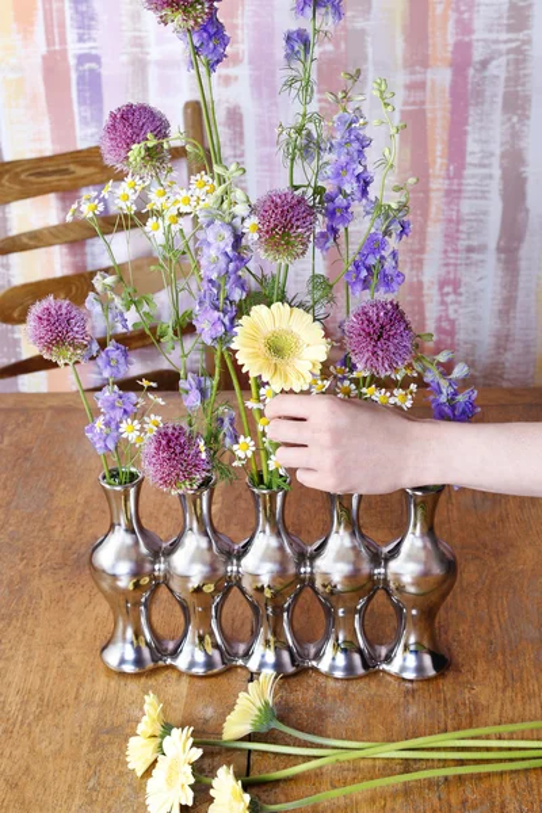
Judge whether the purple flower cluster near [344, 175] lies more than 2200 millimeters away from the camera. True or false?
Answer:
false
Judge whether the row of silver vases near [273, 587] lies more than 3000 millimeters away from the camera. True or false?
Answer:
false
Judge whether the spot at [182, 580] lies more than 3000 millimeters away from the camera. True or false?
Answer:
false
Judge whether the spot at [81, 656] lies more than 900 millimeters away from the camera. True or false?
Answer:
true
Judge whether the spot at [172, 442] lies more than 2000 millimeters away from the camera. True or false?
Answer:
false
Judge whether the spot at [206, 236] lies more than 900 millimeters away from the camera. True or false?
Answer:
true
